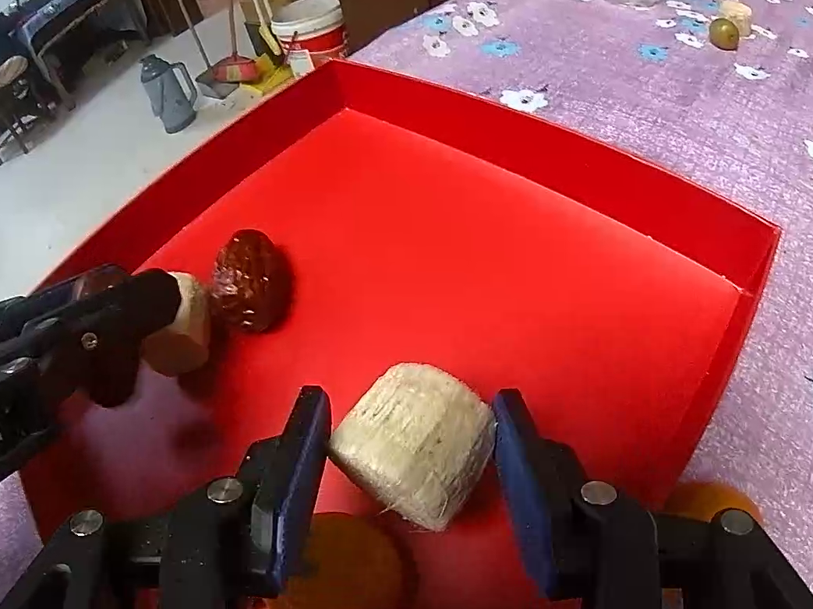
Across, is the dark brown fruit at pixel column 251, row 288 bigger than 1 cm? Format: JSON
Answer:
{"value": true}
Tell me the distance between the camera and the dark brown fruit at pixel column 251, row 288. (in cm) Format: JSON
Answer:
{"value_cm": 16.6}
